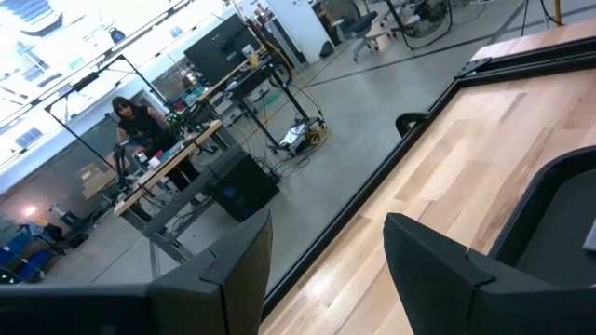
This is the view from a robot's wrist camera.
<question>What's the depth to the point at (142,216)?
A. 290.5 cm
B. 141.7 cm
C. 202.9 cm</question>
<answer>A</answer>
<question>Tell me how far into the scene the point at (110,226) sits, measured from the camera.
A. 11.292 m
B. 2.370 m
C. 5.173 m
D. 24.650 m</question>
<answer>C</answer>
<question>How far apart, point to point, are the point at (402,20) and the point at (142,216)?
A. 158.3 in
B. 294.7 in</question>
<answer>A</answer>
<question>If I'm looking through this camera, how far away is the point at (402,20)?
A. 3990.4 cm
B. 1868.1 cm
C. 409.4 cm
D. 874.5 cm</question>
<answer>C</answer>
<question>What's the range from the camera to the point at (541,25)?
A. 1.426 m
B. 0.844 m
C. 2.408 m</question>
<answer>C</answer>
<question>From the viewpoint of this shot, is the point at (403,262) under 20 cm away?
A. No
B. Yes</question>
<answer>B</answer>
